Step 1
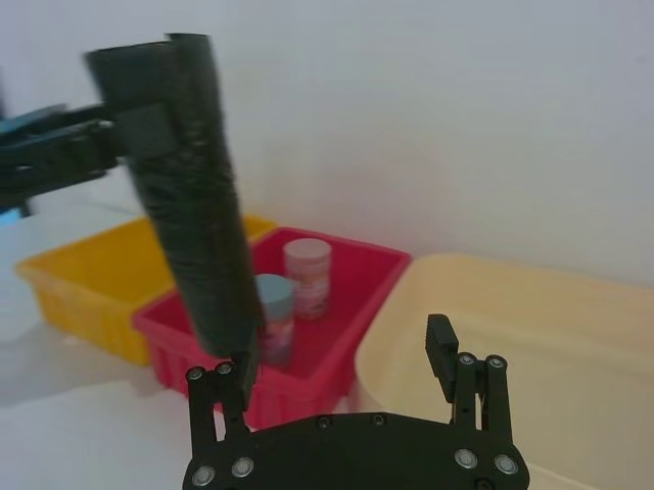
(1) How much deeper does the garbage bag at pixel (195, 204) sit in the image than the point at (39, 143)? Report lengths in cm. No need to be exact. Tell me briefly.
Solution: Estimated 4 centimeters.
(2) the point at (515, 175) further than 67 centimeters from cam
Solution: No
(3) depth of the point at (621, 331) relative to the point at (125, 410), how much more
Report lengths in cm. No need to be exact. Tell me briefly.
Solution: 6 centimeters.
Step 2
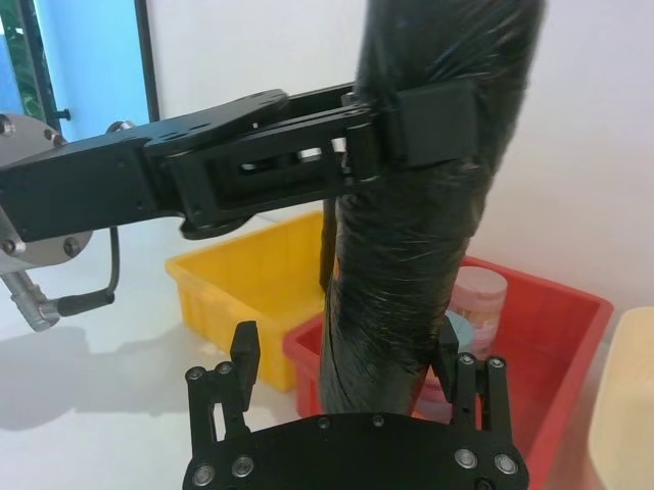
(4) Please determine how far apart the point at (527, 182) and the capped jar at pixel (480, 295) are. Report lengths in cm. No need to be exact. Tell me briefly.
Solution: Around 16 centimeters.
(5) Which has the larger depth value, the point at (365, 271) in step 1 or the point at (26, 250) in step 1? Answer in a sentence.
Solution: The point at (26, 250) in step 1 is further away.
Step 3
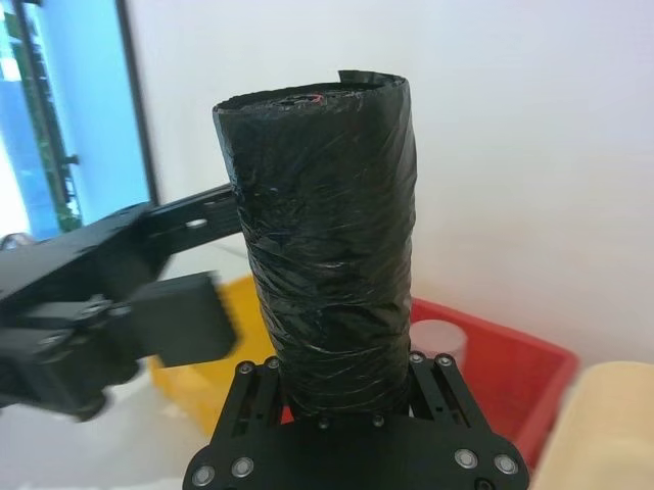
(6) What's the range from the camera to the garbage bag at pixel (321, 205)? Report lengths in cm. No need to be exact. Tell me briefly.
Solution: 9 centimeters, roughly.
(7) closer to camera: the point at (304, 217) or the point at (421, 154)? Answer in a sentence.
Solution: I'd say the point at (304, 217).
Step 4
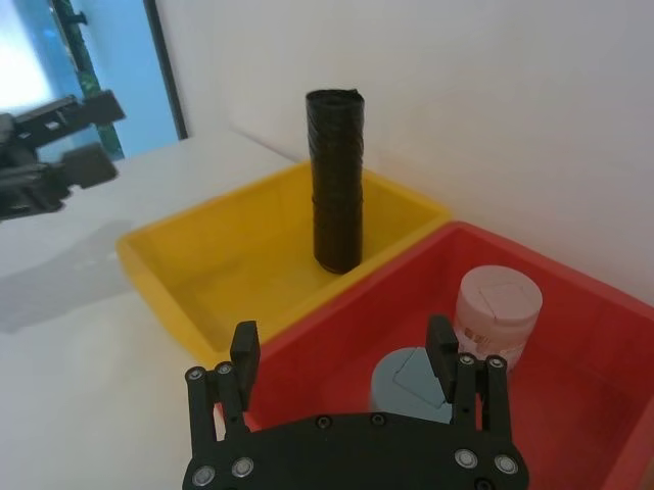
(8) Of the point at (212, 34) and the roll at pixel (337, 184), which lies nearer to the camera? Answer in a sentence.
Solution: I'd say the roll at pixel (337, 184).
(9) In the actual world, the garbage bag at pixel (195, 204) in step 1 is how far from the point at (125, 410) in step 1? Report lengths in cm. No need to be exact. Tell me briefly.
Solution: About 24 centimeters.
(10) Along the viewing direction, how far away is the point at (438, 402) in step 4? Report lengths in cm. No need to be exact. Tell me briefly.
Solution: 19 centimeters or so.
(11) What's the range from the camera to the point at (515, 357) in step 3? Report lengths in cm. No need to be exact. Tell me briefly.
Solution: 36 centimeters from the camera.
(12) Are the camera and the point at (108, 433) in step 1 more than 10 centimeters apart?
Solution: Yes
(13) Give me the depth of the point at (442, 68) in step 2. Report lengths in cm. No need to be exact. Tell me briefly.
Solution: Roughly 9 centimeters.
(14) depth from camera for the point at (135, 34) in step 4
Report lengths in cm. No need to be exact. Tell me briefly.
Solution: About 87 centimeters from the camera.
